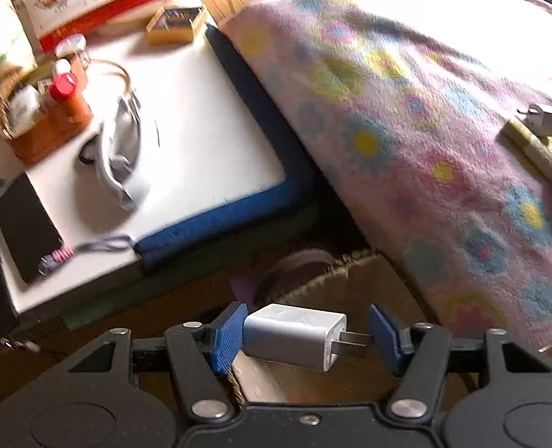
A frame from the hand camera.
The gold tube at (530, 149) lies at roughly 0.28 meters from the camera.
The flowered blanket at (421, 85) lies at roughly 0.33 meters from the camera.
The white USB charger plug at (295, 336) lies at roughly 0.13 meters from the camera.
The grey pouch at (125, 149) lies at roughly 0.37 meters from the camera.
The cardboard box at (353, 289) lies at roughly 0.34 meters from the camera.
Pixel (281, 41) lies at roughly 0.41 meters from the camera.
